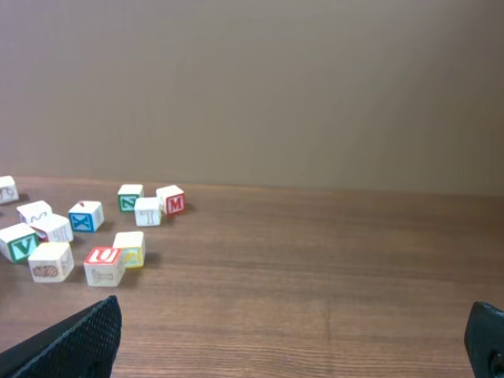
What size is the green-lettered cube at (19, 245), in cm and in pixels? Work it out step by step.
True size: about 4.1 cm
Endpoints: (13, 225), (24, 259)
Apparent size = sqrt((24 - 13)^2 + (259 - 225)^2) = 36 px
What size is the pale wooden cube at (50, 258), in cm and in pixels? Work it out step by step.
True size: about 4.1 cm
Endpoints: (50, 243), (50, 282)
Apparent size = 282 - 243 = 39 px
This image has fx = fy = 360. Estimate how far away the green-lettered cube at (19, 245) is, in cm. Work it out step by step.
Distance = focal length * true size / apparent size = 360 * 4.1 / 36 = 41.0 cm
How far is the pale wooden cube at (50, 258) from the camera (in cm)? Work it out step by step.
Distance = focal length * true size / apparent size = 360 * 4.1 / 39 = 37.8 cm
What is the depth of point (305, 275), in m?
0.422
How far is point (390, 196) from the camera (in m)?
0.644
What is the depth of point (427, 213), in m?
0.595
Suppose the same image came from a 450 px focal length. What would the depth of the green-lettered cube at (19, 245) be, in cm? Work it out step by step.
Distance = focal length * true size / apparent size = 450 * 4.1 / 36 = 51.2 cm
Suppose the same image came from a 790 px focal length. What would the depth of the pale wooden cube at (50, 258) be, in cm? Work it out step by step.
Distance = focal length * true size / apparent size = 790 * 4.1 / 39 = 83.1 cm
